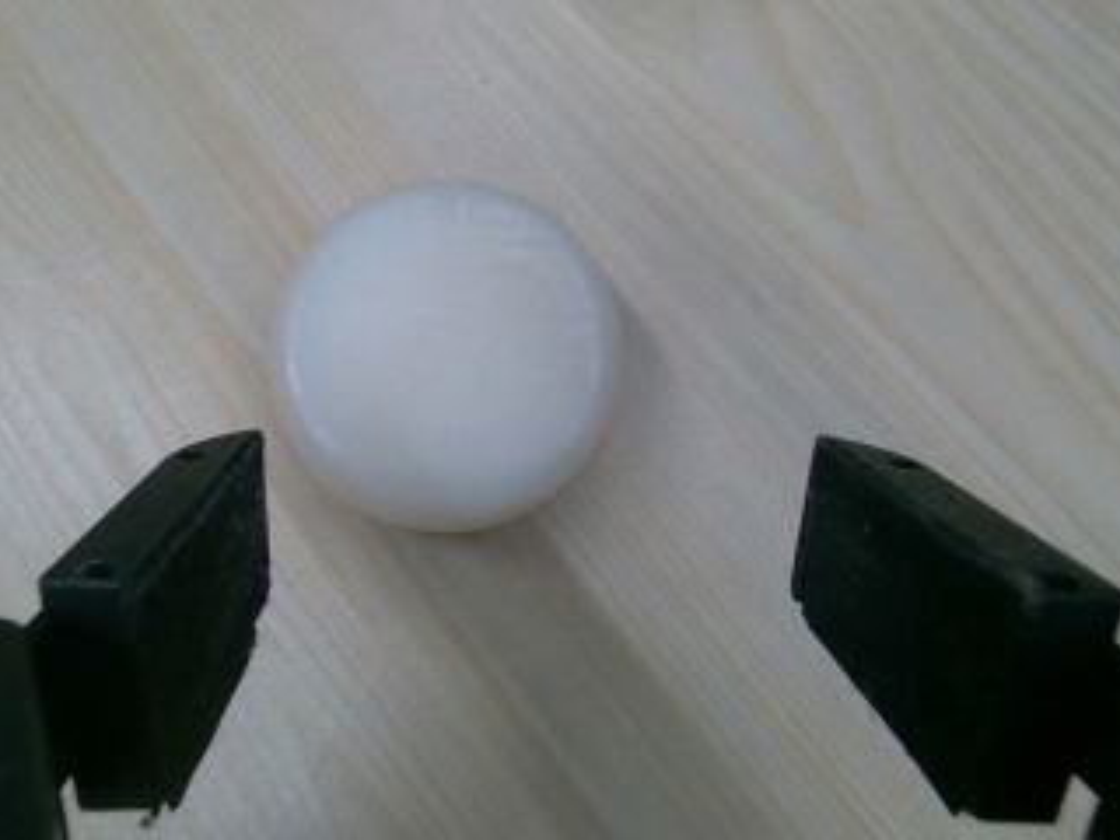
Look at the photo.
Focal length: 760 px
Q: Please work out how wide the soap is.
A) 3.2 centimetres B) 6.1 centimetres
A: B
